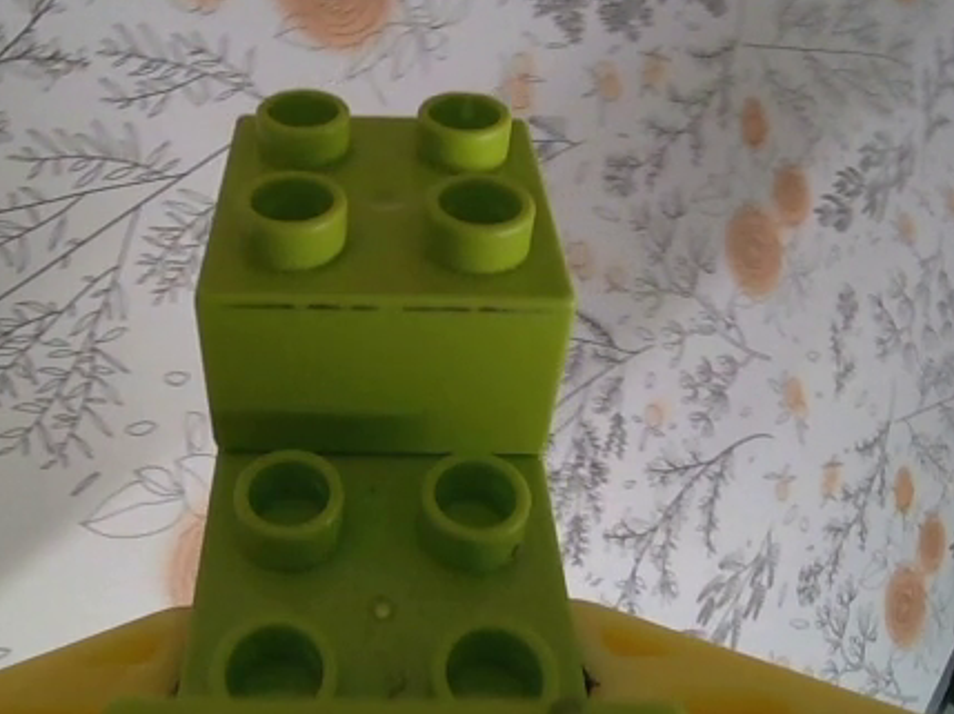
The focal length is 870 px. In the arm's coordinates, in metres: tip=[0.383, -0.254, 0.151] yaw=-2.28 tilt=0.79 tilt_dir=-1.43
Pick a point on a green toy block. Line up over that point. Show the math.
Green toy block: pixel (388, 294)
Going straight down, the gripper lands at: (64, 531)
Error right in the image ≈ -0.013 m (measured in the arm's xy plane; from this camera angle, the point appears right of the landing spot)
Error up in the image ≈ 0.035 m
Image right, in the arm's axes = (cos(yaw), sin(yaw)) = (cos(-2.28), sin(-2.28)) = (-0.651, -0.759)
Image up, in the arm's axes = (-sin(yaw), cos(yaw)) = (0.759, -0.651)
Move = error right × image right + error up × image up = -0.013 × (-0.651, -0.759) + 0.035 × (0.759, -0.651) = (0.035, -0.013) m
Target = tip + move = (0.383, -0.254) + (0.035, -0.013) = (0.418, -0.267) m
Distance to move = √(0.035² + (-0.013)²) = 0.037 m
Lined up before moving (within 0.02 m)? 0.037 ≥ 0.02, so no
